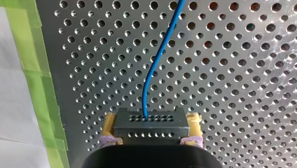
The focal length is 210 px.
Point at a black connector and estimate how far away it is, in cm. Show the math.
Pixel: (151, 130)
Edge pixels: (113, 126), (188, 126)
Apparent size = 188 - 113 = 75 px
Real size: about 4.1 cm
Distance from the camera = focal length * real size / apparent size = 210 * 4.1 / 75 = 11.5 cm
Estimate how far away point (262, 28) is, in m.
0.218
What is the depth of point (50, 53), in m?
0.269
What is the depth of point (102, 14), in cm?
23.3
